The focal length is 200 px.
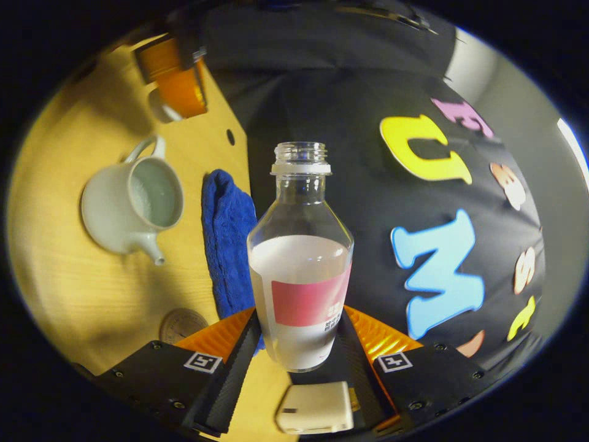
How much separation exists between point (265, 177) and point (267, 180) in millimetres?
17

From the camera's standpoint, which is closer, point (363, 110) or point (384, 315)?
point (384, 315)

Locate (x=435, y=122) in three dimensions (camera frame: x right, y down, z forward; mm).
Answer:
(566, -459, 543)

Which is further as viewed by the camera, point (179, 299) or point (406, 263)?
point (406, 263)

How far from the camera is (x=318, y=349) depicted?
103mm

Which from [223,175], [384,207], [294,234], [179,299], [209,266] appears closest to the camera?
[294,234]

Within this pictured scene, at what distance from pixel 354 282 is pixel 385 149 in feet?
1.566

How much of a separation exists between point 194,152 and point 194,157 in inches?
0.49

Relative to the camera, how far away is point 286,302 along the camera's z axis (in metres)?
0.084

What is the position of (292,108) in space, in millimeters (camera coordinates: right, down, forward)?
(-10, -508, 663)

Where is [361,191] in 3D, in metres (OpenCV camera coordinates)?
(0.192, -0.096, 0.539)

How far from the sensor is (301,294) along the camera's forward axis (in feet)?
0.267

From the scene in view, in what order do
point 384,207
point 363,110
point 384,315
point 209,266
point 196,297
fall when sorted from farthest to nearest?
point 363,110
point 384,207
point 384,315
point 209,266
point 196,297

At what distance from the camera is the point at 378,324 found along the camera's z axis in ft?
0.317

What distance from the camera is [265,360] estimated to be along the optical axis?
0.312 meters

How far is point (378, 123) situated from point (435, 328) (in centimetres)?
78.3

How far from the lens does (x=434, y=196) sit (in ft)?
1.632

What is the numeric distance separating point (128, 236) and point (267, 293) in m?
0.116

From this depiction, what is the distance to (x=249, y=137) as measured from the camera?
673 millimetres

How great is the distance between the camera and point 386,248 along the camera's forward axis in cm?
47.8

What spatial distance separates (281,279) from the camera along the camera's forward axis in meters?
0.081

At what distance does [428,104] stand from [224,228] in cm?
97.5

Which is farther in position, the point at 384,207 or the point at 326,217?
the point at 384,207
